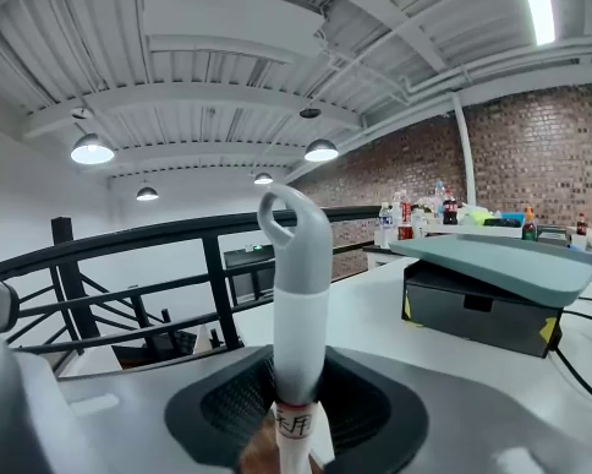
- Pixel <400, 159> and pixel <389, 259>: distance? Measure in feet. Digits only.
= 9.3
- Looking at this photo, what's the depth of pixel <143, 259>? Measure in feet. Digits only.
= 13.1
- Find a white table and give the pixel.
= <372, 300>
